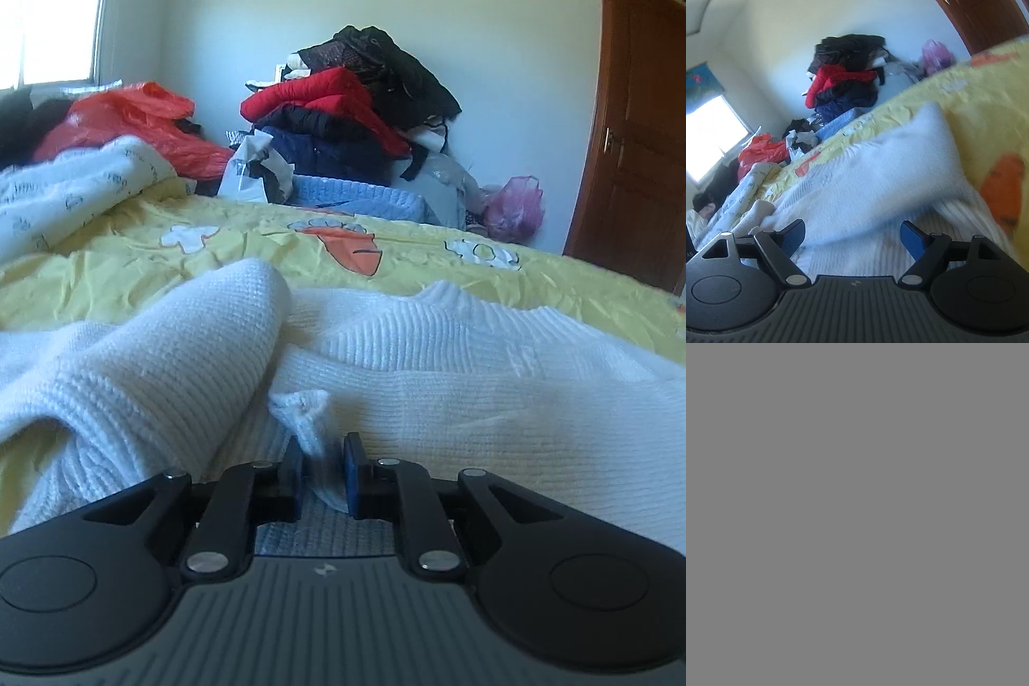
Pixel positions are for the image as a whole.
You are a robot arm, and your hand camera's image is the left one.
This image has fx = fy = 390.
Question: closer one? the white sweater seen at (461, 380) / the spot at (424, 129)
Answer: The white sweater seen at (461, 380).

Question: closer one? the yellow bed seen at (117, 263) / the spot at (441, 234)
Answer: The yellow bed seen at (117, 263).

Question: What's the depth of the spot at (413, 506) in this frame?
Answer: 7.8cm.

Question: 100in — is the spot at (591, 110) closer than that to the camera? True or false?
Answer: True.

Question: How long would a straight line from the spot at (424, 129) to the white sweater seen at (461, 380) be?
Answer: 166.0cm.

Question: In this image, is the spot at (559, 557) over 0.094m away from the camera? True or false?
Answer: False.

